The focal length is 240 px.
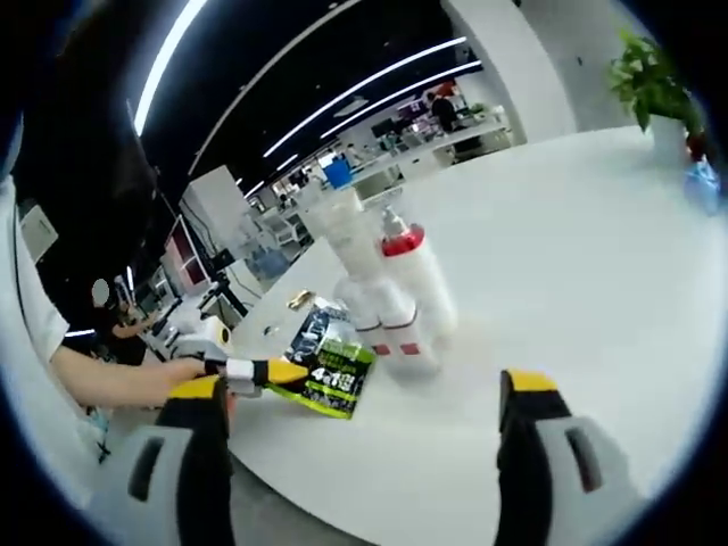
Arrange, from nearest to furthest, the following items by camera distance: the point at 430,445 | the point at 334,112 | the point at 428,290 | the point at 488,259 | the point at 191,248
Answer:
the point at 430,445 < the point at 428,290 < the point at 488,259 < the point at 191,248 < the point at 334,112

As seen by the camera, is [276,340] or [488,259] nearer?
[488,259]

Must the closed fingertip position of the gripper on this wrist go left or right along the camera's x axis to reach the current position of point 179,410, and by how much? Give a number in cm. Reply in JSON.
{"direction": "left", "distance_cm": 8.3}

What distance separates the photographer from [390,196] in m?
0.19

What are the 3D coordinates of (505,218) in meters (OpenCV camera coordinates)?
(0.268, -0.098, 0.381)

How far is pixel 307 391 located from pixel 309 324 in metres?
0.09

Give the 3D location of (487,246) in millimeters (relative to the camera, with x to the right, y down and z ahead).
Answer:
(203, -40, 347)

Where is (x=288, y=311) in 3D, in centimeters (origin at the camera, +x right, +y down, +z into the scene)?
(-17.2, 9.3, 53.1)

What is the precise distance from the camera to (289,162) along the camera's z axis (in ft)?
16.27

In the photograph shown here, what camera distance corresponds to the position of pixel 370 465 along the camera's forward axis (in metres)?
0.16

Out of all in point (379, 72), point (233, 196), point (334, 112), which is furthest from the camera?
point (334, 112)

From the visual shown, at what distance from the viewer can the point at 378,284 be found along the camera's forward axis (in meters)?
0.19

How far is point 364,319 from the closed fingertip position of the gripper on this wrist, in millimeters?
72

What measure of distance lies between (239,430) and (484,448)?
0.33 metres

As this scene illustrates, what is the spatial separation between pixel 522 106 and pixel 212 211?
5049mm

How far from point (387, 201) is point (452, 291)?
0.17m

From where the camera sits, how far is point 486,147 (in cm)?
255.8

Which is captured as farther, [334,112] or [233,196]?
[334,112]

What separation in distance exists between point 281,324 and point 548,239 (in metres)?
0.53

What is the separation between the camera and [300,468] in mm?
180

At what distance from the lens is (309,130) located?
188.46 inches

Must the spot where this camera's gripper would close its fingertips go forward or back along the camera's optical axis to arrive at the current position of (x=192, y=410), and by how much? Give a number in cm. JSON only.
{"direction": "back", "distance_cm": 6.5}

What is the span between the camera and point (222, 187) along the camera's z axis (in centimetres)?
403.7

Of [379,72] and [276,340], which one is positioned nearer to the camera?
[276,340]

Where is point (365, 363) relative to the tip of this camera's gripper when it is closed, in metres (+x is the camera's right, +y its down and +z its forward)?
(-0.007, 0.055, 0.143)

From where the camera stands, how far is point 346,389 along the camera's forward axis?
0.814 ft

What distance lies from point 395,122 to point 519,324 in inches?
206.20
